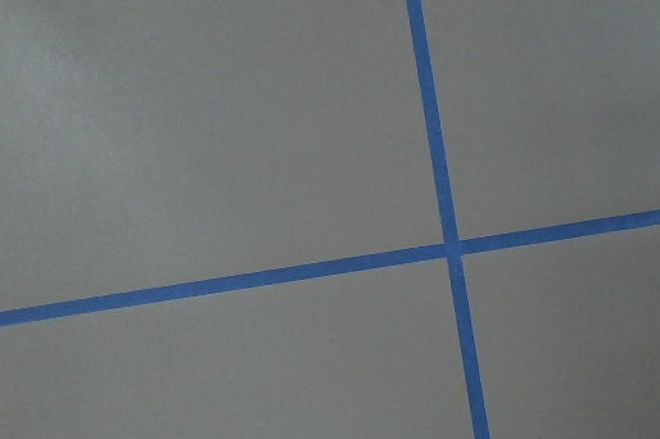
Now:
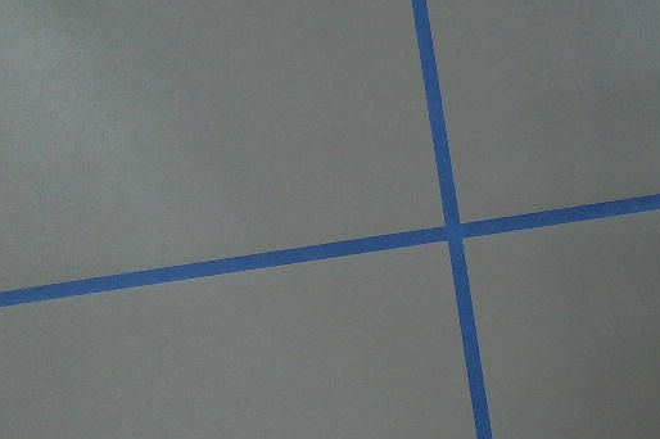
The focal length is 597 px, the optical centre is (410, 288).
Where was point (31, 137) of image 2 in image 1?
[37, 159]
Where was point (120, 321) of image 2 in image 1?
[124, 339]
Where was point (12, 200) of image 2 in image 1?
[18, 221]
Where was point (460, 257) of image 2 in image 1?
[459, 273]
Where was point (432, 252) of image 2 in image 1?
[431, 268]
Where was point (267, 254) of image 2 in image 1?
[269, 272]
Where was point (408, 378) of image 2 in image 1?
[409, 393]
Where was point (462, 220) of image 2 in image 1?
[461, 237]
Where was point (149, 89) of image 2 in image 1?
[152, 110]
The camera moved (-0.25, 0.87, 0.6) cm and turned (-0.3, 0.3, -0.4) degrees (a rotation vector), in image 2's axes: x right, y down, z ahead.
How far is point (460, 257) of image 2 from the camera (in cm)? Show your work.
Same point in image 1: (459, 273)
Lens distortion: small
Without the rotation = (459, 273) rotated by (0.3, -0.3, 0.4) degrees = (456, 270)
Disparity in y = 270 - 257 = 13 px
Pixels from centre = 270 - 288 = -18 px
Depth = (focal length * move down - pixels from centre * move ahead) / disparity = (597 * 0.87 - (-18) * 0.6) / 13 = (519.39 - (-10.8)) / 13 = 530.19 / 13 = 40.8 cm
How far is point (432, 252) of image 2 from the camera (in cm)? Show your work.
Same point in image 1: (431, 268)
Lens distortion: small
Without the rotation = (431, 268) rotated by (0.3, -0.3, 0.4) degrees = (428, 265)
Disparity in y = 265 - 252 = 13 px
Pixels from centre = 265 - 288 = -23 px
Depth = (focal length * move down - pixels from centre * move ahead) / disparity = (597 * 0.87 - (-23) * 0.6) / 13 = (519.39 - (-13.8)) / 13 = 533.19 / 13 = 41.0 cm
